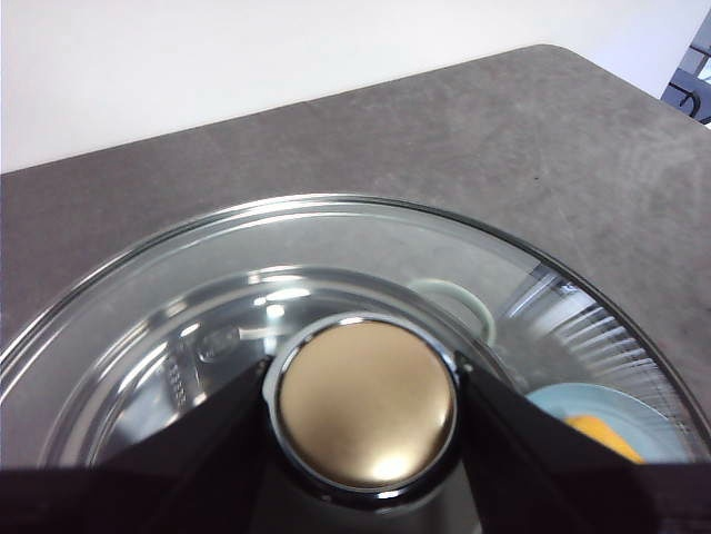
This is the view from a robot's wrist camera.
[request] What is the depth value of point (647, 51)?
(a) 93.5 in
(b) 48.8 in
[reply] b
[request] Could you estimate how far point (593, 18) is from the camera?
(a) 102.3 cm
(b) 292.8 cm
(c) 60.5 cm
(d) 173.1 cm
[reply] a
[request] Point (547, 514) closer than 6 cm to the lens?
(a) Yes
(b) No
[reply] b
